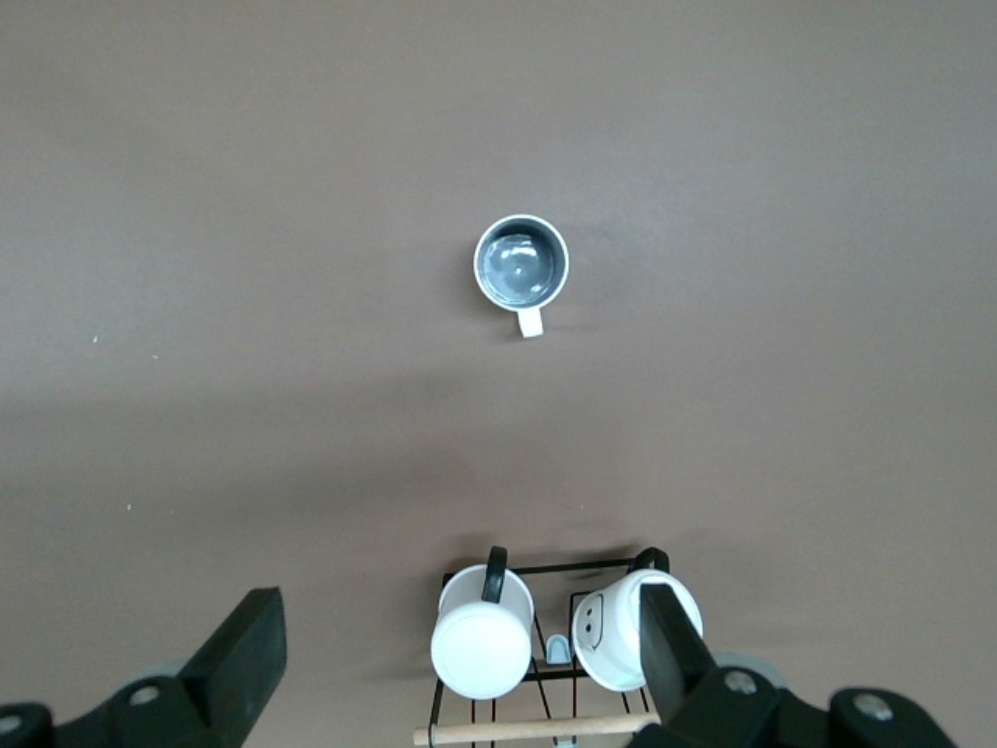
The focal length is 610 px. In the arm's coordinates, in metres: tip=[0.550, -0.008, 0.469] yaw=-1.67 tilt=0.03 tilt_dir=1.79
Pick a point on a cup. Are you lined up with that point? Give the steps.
Cup: at (483, 650)
Spot straight below the gripper: (501, 376)
Offset right in the image ~ -0.013 m
Offset up in the image ~ -0.208 m
Image right, in the arm's axes = (cos(yaw), sin(yaw)) = (cos(-1.67), sin(-1.67)) = (-0.099, -0.995)
Image up, in the arm's axes = (-sin(yaw), cos(yaw)) = (0.995, -0.099)
Move = offset right * image right + offset up * image up = -0.013 * (-0.099, -0.995) + (-0.208) * (0.995, -0.099) = (-0.206, 0.034) m
Target = tip + move = (0.550, -0.008) + (-0.206, 0.034) = (0.344, 0.026) m
Distance to move = sqrt((-0.206)**2 + 0.034**2) = 0.209 m
Lined up (within 0.02 m)? 0.209 >= 0.02, so no
